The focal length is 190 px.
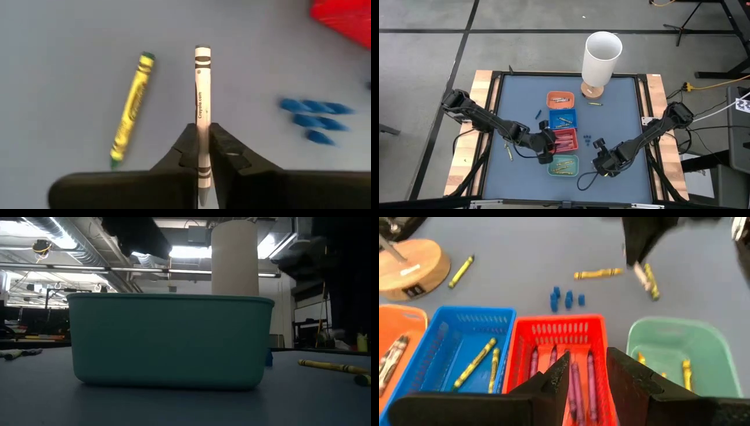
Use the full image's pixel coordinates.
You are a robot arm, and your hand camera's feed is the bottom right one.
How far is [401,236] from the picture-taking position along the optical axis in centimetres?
43.3

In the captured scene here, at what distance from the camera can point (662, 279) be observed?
334 millimetres

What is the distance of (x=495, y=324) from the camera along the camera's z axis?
273mm

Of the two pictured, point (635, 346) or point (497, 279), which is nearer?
point (635, 346)

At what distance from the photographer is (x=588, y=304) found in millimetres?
315

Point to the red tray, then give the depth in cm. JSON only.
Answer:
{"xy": [559, 333], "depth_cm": 25.6}

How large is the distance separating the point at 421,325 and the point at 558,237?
0.309 meters

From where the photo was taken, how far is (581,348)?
0.271 meters

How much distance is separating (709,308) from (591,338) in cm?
20.2

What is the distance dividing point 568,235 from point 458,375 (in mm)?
344

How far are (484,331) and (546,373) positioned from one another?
0.245 m

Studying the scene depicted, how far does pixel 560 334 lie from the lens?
25.8 centimetres

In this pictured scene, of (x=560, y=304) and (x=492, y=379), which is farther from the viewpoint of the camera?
(x=560, y=304)

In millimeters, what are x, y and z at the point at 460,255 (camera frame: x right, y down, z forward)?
(-227, -147, 402)

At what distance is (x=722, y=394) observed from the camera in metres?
0.192

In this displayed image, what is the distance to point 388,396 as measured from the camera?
251 mm

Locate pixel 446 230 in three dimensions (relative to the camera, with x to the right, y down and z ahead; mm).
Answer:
(-293, -227, 455)
